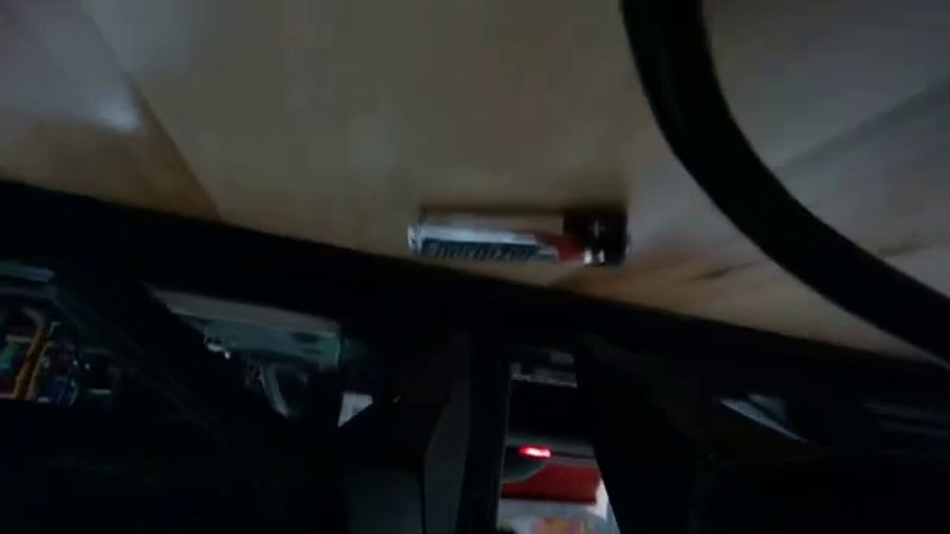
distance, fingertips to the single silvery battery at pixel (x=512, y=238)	1.1 in
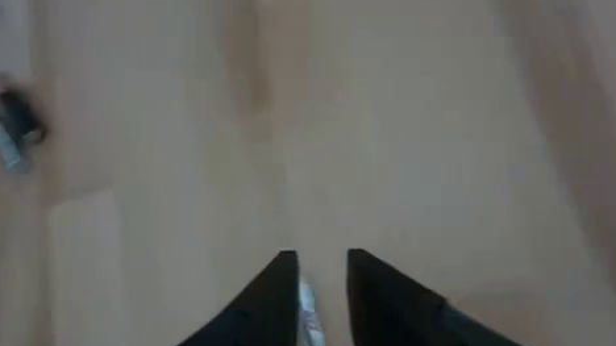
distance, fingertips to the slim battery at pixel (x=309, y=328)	3.3 in
